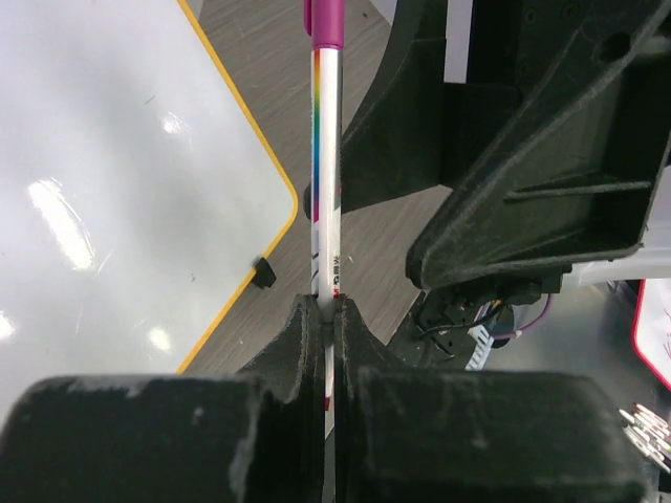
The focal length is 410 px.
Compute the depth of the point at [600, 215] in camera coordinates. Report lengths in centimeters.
It's 14.3 cm away.

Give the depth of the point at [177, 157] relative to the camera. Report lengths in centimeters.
I'd estimate 31.2 cm.

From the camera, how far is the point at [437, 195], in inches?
It's about 22.9 in away.

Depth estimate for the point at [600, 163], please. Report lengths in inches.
That's 5.3 in.

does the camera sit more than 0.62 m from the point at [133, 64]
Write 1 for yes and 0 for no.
0

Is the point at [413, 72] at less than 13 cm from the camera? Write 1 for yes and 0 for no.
0

